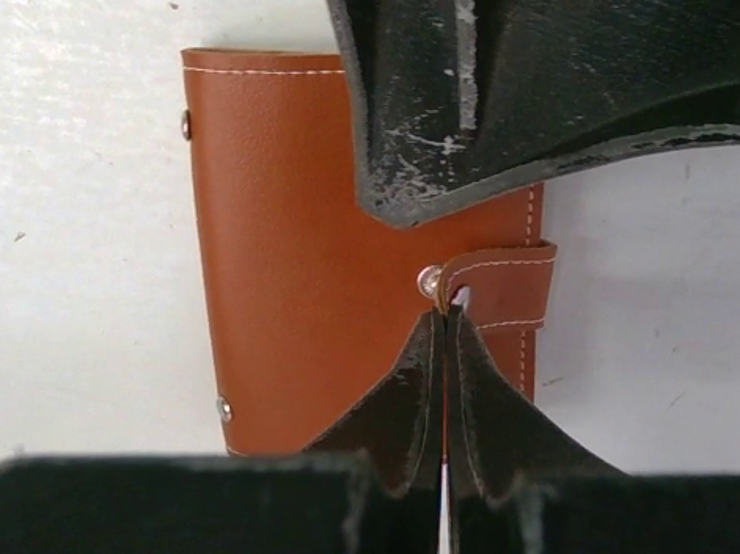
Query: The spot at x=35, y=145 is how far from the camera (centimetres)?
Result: approx. 16.0 cm
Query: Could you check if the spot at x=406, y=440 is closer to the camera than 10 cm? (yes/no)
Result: yes
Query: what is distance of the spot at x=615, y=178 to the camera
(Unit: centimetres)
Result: approx. 16.6 cm
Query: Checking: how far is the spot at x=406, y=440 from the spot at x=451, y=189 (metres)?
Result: approx. 0.057 m
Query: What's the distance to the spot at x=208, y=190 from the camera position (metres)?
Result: approx. 0.153 m
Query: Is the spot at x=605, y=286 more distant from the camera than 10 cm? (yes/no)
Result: yes
